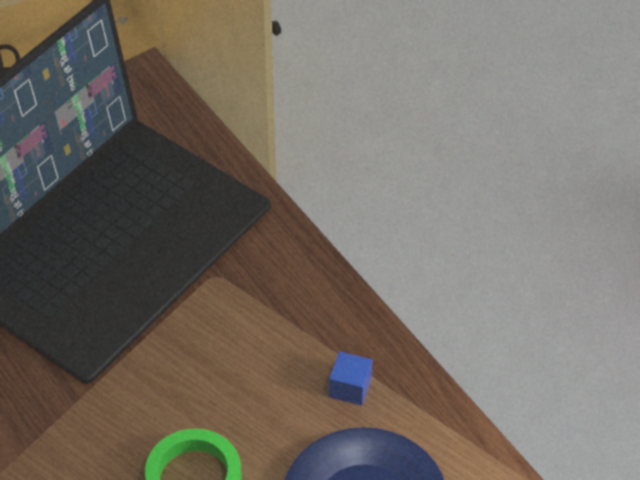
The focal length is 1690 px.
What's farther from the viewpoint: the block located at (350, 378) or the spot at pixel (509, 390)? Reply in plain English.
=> The spot at pixel (509, 390) is deeper.
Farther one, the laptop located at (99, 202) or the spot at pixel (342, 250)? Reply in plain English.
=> It's the spot at pixel (342, 250).
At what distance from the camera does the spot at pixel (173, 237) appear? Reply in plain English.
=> About 2.06 meters.
